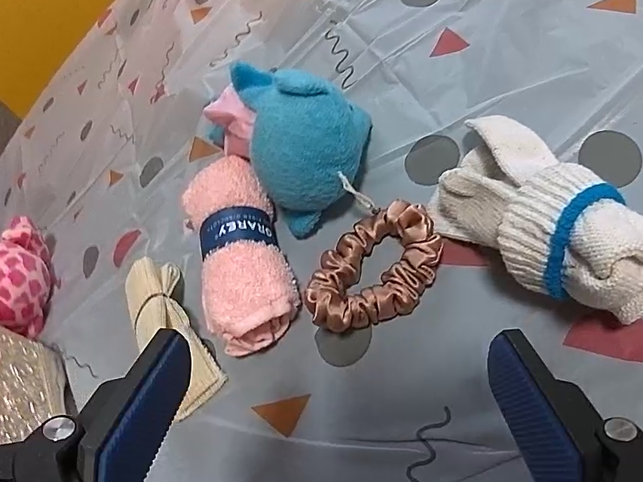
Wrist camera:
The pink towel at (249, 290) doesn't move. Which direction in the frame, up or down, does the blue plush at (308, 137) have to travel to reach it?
down
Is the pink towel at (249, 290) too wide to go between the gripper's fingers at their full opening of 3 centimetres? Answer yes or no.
yes
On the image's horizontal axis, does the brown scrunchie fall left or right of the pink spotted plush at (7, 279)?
right
